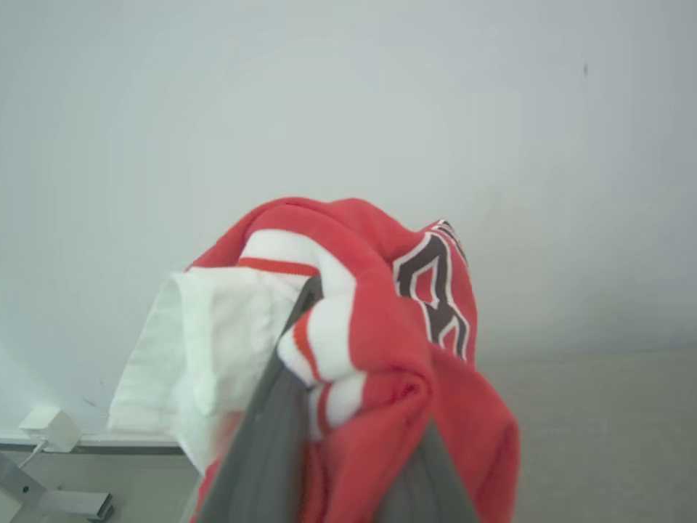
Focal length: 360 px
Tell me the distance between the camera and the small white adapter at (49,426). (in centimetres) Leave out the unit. 64.4
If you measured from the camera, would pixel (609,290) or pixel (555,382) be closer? pixel (555,382)
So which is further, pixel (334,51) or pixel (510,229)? pixel (510,229)
